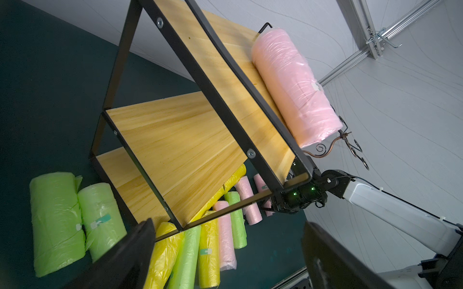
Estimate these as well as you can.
Question: Which direction, right or left in the image, do you nudge the outer pink roll at pixel (312, 121) to move it nearer the yellow roll at pixel (166, 249)?
a: left b: right
Answer: a

Question: Measuring sideways from the lime green roll at pixel (105, 229), which edge of the frame, right or left, could a ruler reach in the shortest distance?
a: left b: right
Answer: a

Question: If a finger tracing straight across the picture must touch the yellow roll at pixel (166, 249) before the outer pink roll at pixel (312, 121), does it start from the right or left?
a: right b: left
Answer: b

Question: Should a rope on the lime green roll at pixel (105, 229) be pulled leftwards to centre it in the frame?
a: no b: yes
Answer: a

